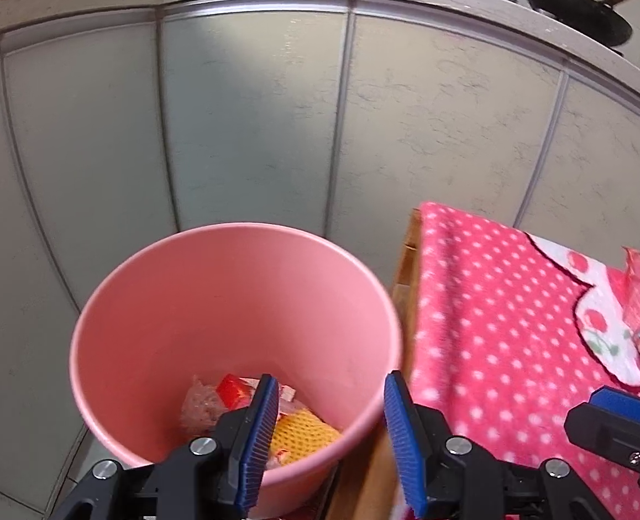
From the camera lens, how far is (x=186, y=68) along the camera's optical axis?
0.571 m

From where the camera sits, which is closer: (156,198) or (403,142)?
(403,142)

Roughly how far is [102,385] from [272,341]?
20.2 cm

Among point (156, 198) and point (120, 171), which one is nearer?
point (120, 171)

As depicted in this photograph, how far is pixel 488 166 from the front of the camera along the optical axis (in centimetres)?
58.3

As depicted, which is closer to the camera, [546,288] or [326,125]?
[546,288]

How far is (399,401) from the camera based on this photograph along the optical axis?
0.098 meters

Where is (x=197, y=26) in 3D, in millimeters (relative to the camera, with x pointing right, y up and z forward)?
(-236, 458, 514)

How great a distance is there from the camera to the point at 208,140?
0.664 meters

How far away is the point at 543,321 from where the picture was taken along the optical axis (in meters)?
0.234

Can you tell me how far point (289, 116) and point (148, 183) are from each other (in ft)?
1.085

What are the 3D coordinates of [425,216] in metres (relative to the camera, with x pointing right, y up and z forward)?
(0.099, 0.042, 0.310)

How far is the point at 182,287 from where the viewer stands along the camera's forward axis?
297mm

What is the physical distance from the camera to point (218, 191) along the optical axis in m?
0.737

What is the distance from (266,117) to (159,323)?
1.550 ft

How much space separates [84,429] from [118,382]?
50.2 centimetres

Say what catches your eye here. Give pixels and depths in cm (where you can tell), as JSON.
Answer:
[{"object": "pink bucket", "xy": [153, 317], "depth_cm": 27.9}, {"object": "yellow foam net", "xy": [303, 430]}]

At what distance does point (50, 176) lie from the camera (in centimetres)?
38.4
